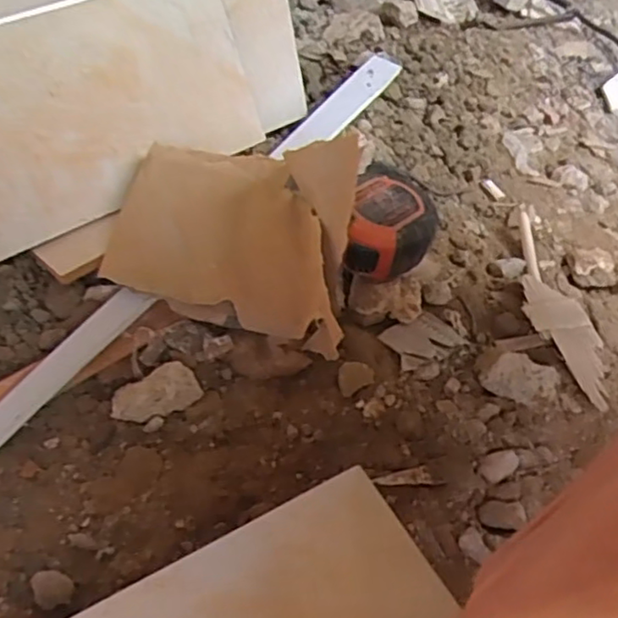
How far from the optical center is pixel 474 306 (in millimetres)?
495

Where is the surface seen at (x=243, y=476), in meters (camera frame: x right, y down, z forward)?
(-0.040, 0.102, 0.389)

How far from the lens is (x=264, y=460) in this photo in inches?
15.69

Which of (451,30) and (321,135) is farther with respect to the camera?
(451,30)

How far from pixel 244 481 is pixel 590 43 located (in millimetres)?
731

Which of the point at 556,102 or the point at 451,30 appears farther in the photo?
the point at 451,30

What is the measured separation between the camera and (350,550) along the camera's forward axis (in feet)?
0.909

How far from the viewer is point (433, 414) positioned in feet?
1.378

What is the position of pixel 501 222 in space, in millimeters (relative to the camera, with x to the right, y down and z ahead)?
(172, -78, 572)

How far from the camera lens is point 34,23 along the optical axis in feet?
1.444

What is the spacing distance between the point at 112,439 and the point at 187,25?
1.073 ft

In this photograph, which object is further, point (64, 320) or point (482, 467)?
point (64, 320)

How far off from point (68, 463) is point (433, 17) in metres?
0.692

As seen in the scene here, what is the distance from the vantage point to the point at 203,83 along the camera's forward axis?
527 mm

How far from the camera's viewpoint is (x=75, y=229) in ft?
1.580

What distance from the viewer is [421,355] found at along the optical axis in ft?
1.461

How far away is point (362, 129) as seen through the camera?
617 millimetres

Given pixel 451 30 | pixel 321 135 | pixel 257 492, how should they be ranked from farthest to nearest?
pixel 451 30, pixel 321 135, pixel 257 492

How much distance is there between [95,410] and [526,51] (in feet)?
2.171

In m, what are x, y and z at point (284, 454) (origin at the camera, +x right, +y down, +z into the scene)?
(-0.015, 0.091, 0.402)

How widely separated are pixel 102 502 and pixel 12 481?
0.057 m

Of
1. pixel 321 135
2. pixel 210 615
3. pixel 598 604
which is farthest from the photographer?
pixel 321 135

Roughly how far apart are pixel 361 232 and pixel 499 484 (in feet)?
0.604
